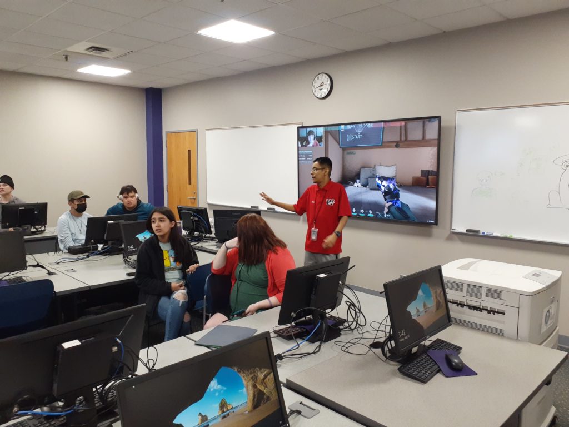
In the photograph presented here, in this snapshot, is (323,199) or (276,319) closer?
(276,319)

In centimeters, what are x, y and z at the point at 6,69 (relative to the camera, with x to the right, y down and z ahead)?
(-395, -205, 605)

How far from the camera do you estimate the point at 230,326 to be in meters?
2.36

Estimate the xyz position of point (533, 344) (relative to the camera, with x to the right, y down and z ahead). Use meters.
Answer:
(1.26, 0.66, 2.16)

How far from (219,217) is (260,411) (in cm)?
346

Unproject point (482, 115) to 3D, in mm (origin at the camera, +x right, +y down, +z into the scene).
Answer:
(1822, -902, 3912)

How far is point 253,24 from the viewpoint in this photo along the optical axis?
393 cm

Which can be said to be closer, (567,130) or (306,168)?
(567,130)

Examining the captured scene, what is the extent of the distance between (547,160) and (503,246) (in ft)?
2.73

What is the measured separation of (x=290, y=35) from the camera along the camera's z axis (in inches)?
167

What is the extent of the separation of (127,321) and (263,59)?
14.4ft

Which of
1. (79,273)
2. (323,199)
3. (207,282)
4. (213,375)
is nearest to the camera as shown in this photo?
(213,375)

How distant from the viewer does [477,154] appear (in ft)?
13.0

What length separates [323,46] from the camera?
4660 mm

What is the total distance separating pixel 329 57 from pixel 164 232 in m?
3.06

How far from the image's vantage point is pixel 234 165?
6.45 metres

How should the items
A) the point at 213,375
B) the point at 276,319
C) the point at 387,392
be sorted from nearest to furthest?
the point at 213,375 → the point at 387,392 → the point at 276,319

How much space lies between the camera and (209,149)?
6.86 metres

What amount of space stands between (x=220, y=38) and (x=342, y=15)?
1.37 metres

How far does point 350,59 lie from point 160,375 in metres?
4.50

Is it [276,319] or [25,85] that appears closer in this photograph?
[276,319]

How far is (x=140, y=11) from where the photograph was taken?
11.9 ft

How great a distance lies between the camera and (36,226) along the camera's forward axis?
525cm
